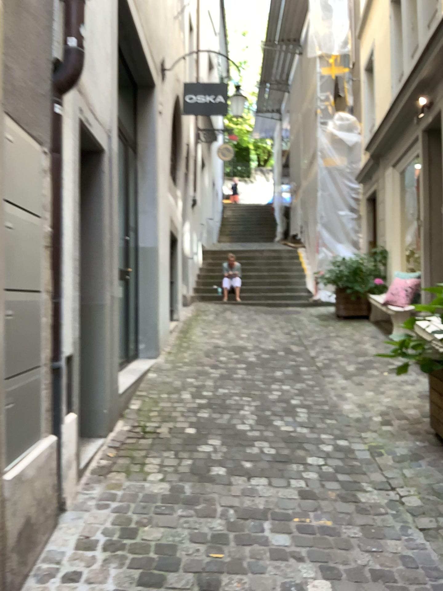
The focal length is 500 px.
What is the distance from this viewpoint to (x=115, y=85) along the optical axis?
3607 millimetres

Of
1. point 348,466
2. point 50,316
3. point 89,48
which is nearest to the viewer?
point 50,316

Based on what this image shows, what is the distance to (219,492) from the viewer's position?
103 inches

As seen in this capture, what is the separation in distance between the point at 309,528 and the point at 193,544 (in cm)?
55

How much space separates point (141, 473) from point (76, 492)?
1.30 ft

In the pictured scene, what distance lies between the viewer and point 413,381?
457 centimetres

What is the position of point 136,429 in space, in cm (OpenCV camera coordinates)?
(-60, 94, 346)

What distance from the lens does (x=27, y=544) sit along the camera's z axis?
1908 millimetres

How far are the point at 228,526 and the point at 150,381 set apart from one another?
2.45 metres

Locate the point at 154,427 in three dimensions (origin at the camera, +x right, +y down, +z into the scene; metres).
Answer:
(-0.48, 0.94, 3.51)

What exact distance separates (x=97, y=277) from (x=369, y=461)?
2136 millimetres

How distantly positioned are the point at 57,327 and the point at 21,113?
0.95 m

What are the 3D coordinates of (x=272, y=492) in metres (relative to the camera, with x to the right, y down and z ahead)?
(0.26, 1.05, 2.64)

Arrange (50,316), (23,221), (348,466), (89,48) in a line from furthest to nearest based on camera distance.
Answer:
(89,48)
(348,466)
(50,316)
(23,221)

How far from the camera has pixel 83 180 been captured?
337 cm

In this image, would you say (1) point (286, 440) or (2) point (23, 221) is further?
(1) point (286, 440)

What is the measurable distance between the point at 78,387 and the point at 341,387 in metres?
2.42

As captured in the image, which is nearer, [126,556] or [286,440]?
[126,556]

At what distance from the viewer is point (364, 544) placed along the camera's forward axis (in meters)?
2.20

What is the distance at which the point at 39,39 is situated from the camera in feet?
7.00

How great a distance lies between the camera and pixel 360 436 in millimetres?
3436

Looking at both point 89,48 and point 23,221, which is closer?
point 23,221

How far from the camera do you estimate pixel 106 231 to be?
3531 mm
